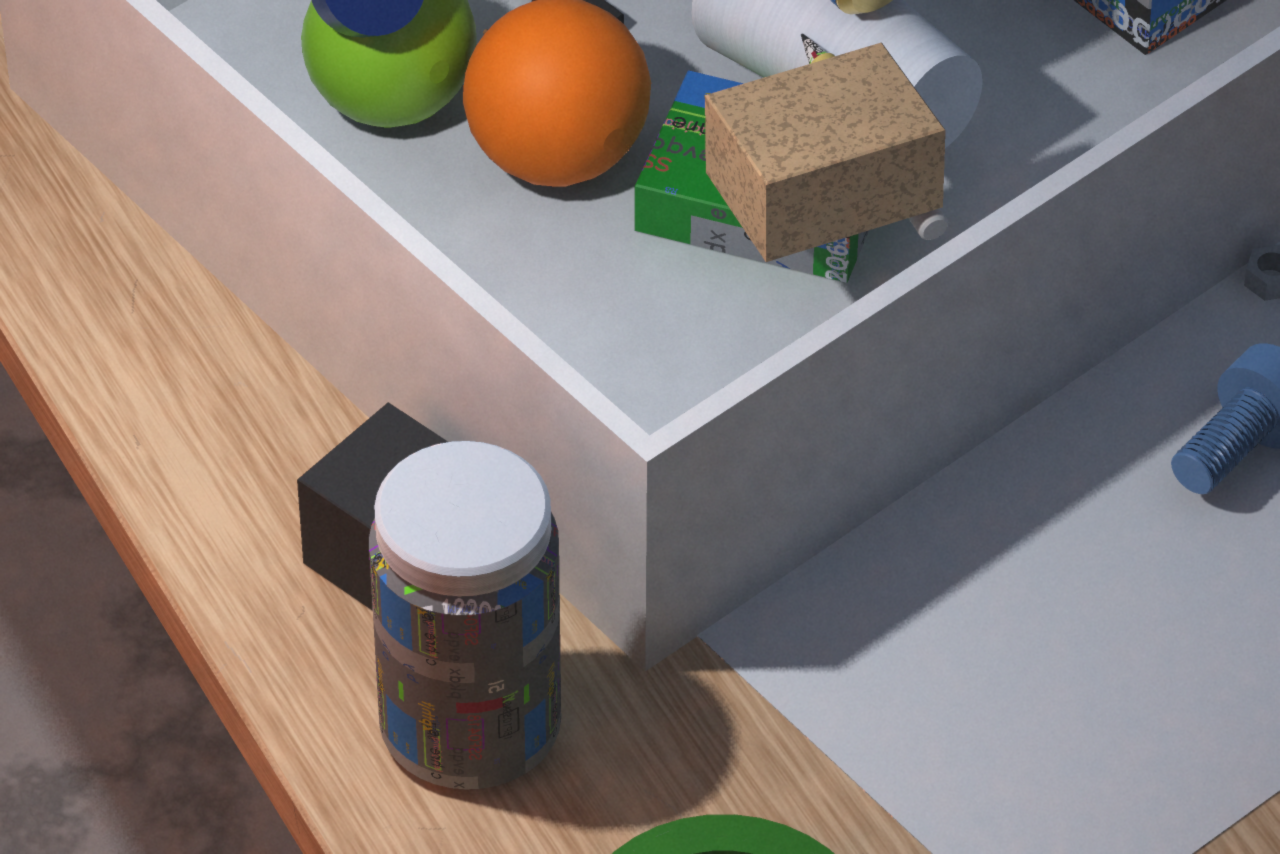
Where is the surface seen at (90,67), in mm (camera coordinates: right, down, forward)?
(-217, -142, 1978)

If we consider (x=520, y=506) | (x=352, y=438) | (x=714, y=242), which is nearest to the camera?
(x=520, y=506)

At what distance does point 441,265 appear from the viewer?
1828 mm

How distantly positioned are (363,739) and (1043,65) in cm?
43.9

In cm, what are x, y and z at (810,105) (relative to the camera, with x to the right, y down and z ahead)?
(6.4, -12.1, 188.5)

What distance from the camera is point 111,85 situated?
6.467ft

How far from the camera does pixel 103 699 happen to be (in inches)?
105.95

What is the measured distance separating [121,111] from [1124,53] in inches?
16.39

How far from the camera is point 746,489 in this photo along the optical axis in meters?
1.83

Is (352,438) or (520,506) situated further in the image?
(352,438)

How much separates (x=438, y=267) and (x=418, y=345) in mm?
50

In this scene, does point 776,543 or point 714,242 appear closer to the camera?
point 776,543

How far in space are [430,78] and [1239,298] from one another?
0.33 metres

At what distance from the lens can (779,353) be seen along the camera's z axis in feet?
5.91

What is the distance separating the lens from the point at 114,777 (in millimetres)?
2657

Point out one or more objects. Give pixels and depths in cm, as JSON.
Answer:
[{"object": "box", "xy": [824, 151], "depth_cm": 186.6}]

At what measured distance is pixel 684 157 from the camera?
1.99 meters

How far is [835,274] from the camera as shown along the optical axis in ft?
6.49
